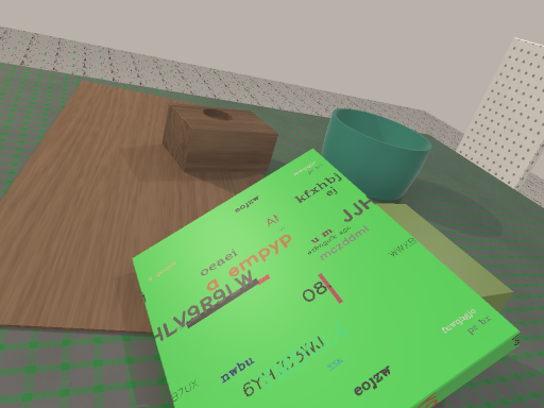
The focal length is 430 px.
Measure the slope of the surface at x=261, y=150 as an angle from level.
Around 90 deg
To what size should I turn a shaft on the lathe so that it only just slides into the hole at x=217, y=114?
Around 3.0cm
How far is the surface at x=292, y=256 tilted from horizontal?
Around 39 deg
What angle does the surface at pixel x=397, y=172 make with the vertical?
Around 4 deg
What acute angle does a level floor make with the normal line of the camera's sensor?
Around 27 deg
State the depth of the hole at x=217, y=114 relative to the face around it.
Around 0.6cm
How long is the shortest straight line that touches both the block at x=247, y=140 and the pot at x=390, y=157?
Around 7.2cm
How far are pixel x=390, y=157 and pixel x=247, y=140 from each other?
Around 14.7cm
